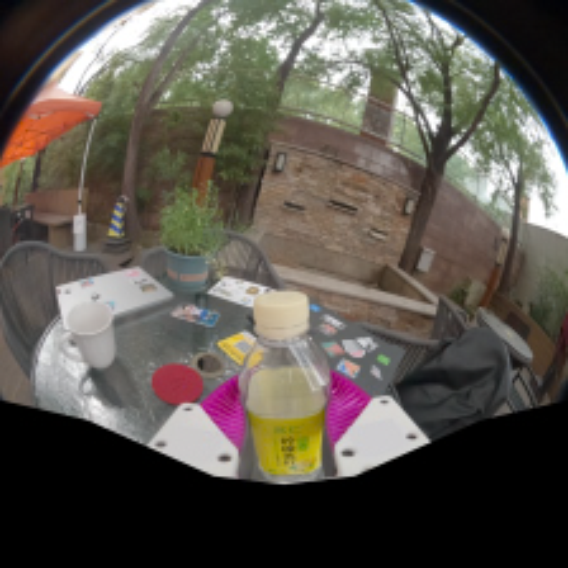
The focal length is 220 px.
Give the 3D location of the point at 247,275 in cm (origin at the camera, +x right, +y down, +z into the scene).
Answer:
(-17.4, -3.5, 100.1)

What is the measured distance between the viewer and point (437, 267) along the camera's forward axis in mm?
3813

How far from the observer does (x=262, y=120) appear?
2.307 meters

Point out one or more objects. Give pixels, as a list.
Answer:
- bottle [285, 389]
- glass table [64, 356]
- cup [92, 325]

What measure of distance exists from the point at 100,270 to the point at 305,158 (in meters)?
3.070

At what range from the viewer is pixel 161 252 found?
2.883ft

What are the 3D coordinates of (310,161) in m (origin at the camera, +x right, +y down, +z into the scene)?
(0.376, -1.817, 2.941)

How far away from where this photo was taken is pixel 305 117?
2.748 metres

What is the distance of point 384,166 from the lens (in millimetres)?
3079

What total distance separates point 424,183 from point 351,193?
1.503m

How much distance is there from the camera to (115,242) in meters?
2.307

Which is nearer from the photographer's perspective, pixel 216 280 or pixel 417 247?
pixel 216 280

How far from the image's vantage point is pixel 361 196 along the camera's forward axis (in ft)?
10.417

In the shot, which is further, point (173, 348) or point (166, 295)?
point (166, 295)

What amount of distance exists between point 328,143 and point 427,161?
5.998 feet

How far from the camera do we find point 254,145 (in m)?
2.412

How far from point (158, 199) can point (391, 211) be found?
12.134 ft

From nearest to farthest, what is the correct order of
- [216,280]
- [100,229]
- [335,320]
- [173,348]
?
[173,348]
[335,320]
[216,280]
[100,229]
